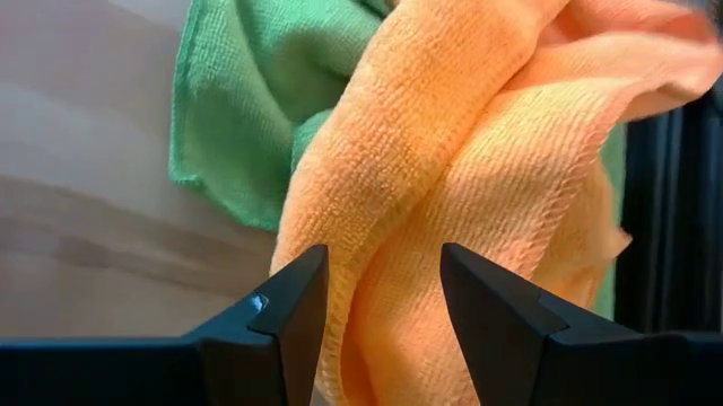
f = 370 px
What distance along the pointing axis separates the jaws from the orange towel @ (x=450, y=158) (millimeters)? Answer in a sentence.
Along the tool axis, the orange towel @ (x=450, y=158) sits beyond the tool tip by 22 mm.
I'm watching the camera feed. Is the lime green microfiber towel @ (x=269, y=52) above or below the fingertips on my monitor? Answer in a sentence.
In the photo, the lime green microfiber towel @ (x=269, y=52) is above the fingertips.
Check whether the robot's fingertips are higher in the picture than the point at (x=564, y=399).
Yes.
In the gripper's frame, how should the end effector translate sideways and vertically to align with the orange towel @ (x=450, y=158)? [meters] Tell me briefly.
Shift 0.019 m right and 0.027 m up.
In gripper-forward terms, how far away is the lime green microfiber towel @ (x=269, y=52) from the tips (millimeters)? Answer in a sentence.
Looking down the gripper's axis, the fingertips are behind the lime green microfiber towel @ (x=269, y=52) by 62 mm.
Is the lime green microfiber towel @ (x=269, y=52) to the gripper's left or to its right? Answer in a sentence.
To center on the lime green microfiber towel @ (x=269, y=52), the arm must translate left.
